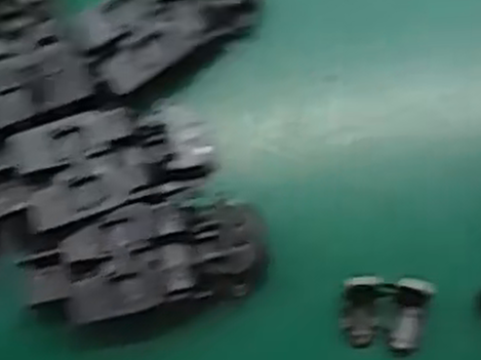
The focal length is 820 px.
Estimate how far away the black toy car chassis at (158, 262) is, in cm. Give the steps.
Endpoints: (26, 284), (264, 233)
Physical span ≈ 10.0 cm
Span in pixels = √((264 − 26)² + (284 − 233)²) = 243 px
Distance = focal length × physical span / span in pixels = 820 × 10.0 / 243 = 33.7 cm
